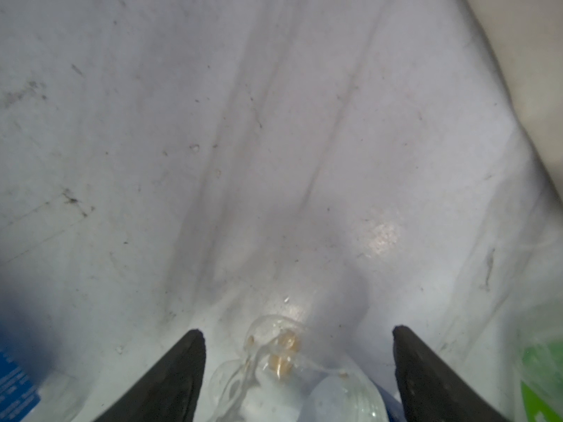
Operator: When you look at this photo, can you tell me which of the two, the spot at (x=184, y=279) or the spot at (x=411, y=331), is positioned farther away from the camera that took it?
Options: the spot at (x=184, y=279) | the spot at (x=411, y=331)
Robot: the spot at (x=184, y=279)
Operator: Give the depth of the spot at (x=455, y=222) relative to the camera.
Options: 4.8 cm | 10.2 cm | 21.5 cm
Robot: 10.2 cm
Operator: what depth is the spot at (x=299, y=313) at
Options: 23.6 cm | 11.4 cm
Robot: 11.4 cm
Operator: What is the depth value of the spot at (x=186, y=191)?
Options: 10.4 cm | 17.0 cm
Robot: 10.4 cm
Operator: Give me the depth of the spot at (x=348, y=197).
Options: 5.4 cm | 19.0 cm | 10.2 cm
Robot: 10.2 cm
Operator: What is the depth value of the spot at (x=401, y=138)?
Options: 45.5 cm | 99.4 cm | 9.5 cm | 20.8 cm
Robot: 9.5 cm
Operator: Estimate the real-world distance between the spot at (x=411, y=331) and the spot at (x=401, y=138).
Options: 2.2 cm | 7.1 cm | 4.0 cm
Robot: 7.1 cm
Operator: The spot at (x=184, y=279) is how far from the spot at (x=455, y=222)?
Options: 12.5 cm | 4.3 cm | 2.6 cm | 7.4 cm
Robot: 12.5 cm
